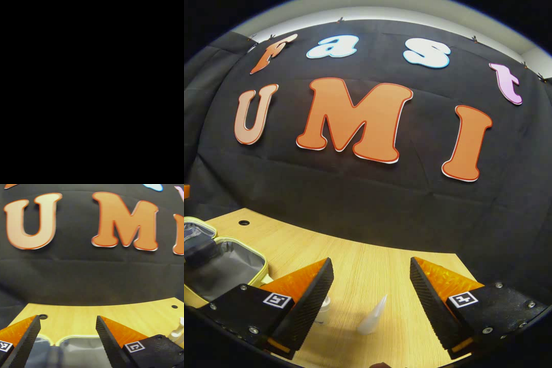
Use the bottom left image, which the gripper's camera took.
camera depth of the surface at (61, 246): 0.520 m
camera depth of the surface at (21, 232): 0.460 m
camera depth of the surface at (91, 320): 0.574 m
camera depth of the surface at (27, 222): 0.447 m
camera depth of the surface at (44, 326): 0.468 m
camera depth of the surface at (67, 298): 0.663 m
